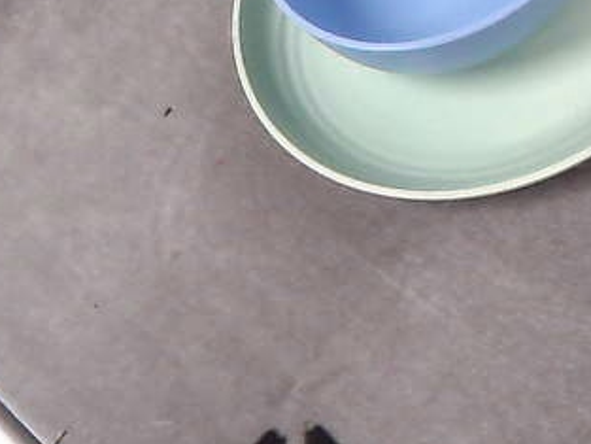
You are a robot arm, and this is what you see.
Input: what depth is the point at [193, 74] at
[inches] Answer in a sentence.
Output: The point at [193, 74] is at a depth of 16.2 inches.
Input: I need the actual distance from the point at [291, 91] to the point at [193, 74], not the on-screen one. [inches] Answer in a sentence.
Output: A straight line from the point at [291, 91] to the point at [193, 74] would be 2.3 inches long.
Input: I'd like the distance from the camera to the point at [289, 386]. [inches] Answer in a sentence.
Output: From the viewpoint of this photo, the point at [289, 386] is 13.2 inches away.
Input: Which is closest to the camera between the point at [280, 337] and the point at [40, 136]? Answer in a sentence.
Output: Weighing the point at [280, 337] against the point at [40, 136] for camera distance, the nearer is the point at [280, 337].
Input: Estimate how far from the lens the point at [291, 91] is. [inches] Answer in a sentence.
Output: The distance from the camera to the point at [291, 91] is 14.8 inches.
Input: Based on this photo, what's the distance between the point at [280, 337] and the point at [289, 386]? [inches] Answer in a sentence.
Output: The estimated distance from the point at [289, 386] to the point at [280, 337] is 0.8 inches.
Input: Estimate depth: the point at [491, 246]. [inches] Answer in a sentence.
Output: The distance from the camera to the point at [491, 246] is 12.8 inches.
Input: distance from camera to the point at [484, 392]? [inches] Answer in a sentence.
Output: Looking through the camera, the point at [484, 392] is about 12.1 inches away.
